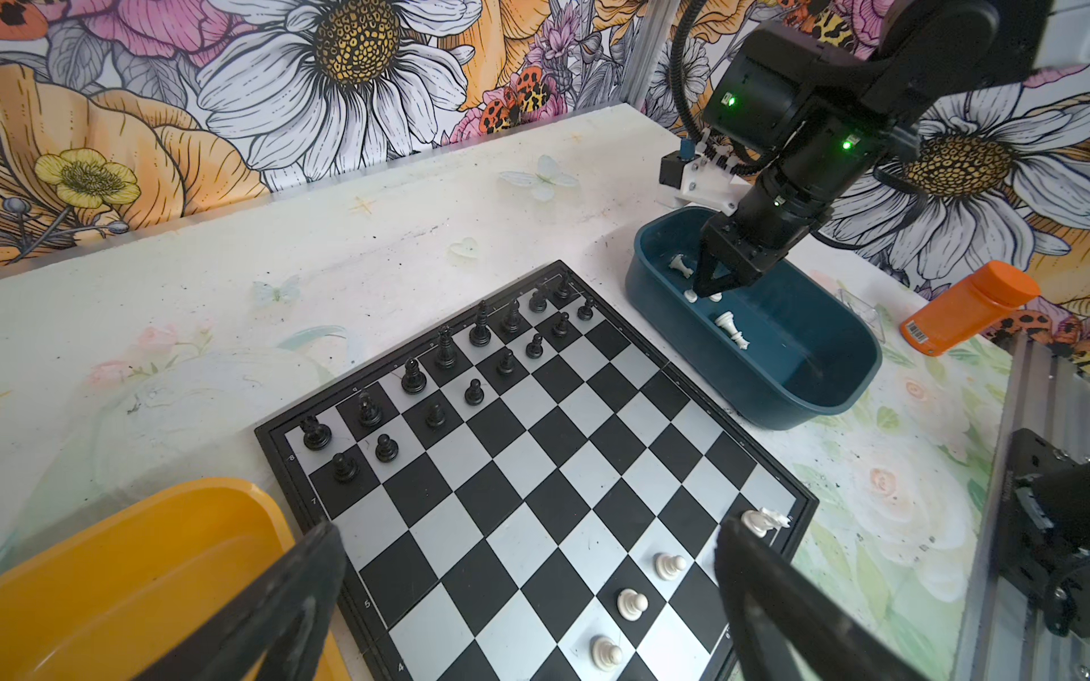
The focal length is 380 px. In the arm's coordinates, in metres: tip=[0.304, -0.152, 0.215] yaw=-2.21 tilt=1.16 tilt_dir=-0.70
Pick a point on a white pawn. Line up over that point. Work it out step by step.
White pawn: pixel (630, 601)
Going straight down, the gripper lands at: (484, 619)
Gap right in the picture ~ 0.093 m
Gap up in the picture ~ 0.008 m
Picture right, in the arm's axes = (cos(yaw), sin(yaw)) = (cos(-2.21), sin(-2.21)) = (-0.597, -0.803)
Picture up, in the arm's axes = (-sin(yaw), cos(yaw)) = (0.803, -0.597)
Move = gap right * picture right + gap up * picture up = 0.093 * (-0.597, -0.803) + 0.008 * (0.803, -0.597) = (-0.049, -0.079) m
New position = tip + move = (0.304, -0.152) + (-0.049, -0.079) = (0.255, -0.231) m
Distance to move = sqrt((-0.049)**2 + (-0.079)**2) = 0.093 m
Lined up before the move (within 0.02 m)? 0.093 >= 0.02, so no
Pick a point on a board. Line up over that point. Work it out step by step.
Board: pixel (524, 507)
Going straight down, the gripper lands at: (484, 619)
Gap right in the picture ~ 0.023 m
Gap up in the picture ~ 0.062 m
Picture right, in the arm's axes = (cos(yaw), sin(yaw)) = (cos(-2.21), sin(-2.21)) = (-0.597, -0.803)
Picture up, in the arm's axes = (-sin(yaw), cos(yaw)) = (0.803, -0.597)
Move = gap right * picture right + gap up * picture up = 0.023 * (-0.597, -0.803) + 0.062 * (0.803, -0.597) = (0.036, -0.055) m
New position = tip + move = (0.304, -0.152) + (0.036, -0.055) = (0.340, -0.207) m
Distance to move = sqrt(0.036**2 + (-0.055)**2) = 0.066 m
Lined up before the move (within 0.02 m)? 0.066 >= 0.02, so no
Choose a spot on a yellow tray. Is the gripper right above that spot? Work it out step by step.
Yellow tray: pixel (108, 599)
Going straight down, the gripper lands at: (484, 619)
Gap right in the picture ~ -0.213 m
Gap up in the picture ~ 0.008 m
Picture right, in the arm's axes = (cos(yaw), sin(yaw)) = (cos(-2.21), sin(-2.21)) = (-0.597, -0.803)
Picture up, in the arm's axes = (-sin(yaw), cos(yaw)) = (0.803, -0.597)
Move = gap right * picture right + gap up * picture up = -0.213 * (-0.597, -0.803) + 0.008 * (0.803, -0.597) = (0.134, 0.166) m
New position = tip + move = (0.304, -0.152) + (0.134, 0.166) = (0.438, 0.014) m
Distance to move = sqrt(0.134**2 + 0.166**2) = 0.213 m
Lined up (within 0.02 m)? 0.213 >= 0.02, so no
